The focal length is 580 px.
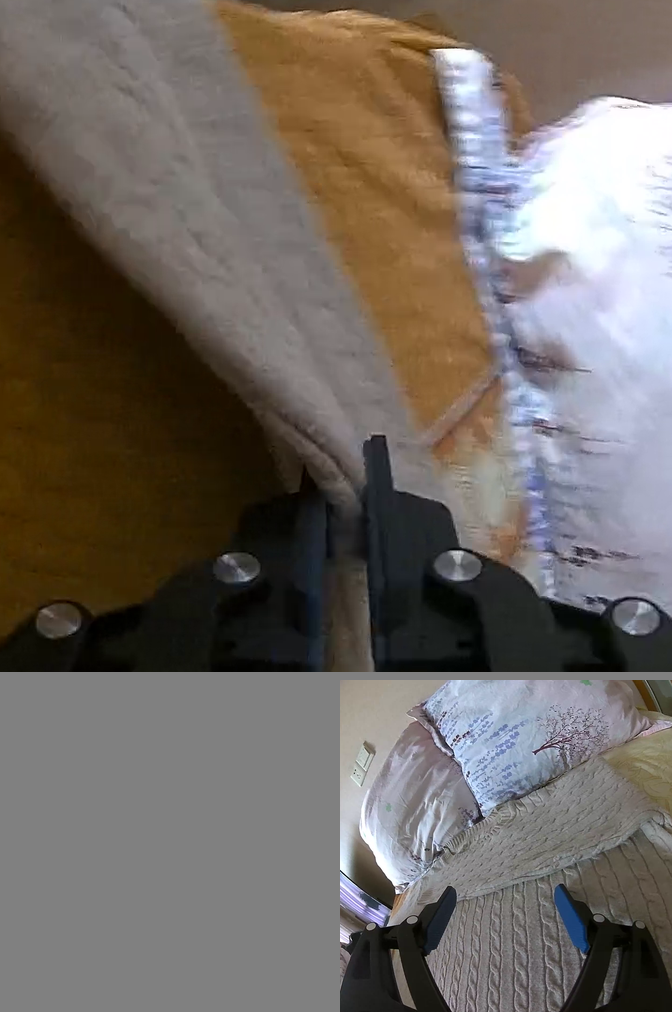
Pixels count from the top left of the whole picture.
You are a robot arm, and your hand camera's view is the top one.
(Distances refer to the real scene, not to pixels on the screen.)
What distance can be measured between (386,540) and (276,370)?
0.04m

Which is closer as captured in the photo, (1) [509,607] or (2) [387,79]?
(1) [509,607]

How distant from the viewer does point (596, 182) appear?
28.3cm

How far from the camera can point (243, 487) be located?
14.1 cm

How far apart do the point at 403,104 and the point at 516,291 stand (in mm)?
119

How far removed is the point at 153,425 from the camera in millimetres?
121

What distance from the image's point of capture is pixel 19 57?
0.282 ft

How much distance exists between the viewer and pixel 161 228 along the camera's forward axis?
0.10 metres

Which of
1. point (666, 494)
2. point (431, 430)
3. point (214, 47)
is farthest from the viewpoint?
point (666, 494)

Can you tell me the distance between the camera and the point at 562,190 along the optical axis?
0.29 m

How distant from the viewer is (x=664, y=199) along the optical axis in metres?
0.27

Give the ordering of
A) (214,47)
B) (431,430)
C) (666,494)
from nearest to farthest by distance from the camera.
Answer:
(214,47)
(431,430)
(666,494)

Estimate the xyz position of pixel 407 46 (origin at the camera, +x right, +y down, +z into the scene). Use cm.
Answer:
(3.6, -14.6, 26.5)

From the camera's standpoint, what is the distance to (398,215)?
0.760 feet

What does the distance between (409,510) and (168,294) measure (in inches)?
2.21

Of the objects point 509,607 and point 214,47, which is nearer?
point 509,607

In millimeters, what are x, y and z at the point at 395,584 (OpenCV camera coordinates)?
(9, 37, 80)

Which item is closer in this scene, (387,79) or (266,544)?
(266,544)

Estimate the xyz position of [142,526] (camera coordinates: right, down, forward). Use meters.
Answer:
(-0.042, 0.041, 0.115)

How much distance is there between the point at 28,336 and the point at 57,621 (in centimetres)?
5.5

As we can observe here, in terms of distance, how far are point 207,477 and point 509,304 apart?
223mm

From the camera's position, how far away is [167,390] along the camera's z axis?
0.410ft

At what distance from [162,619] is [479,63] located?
320 millimetres
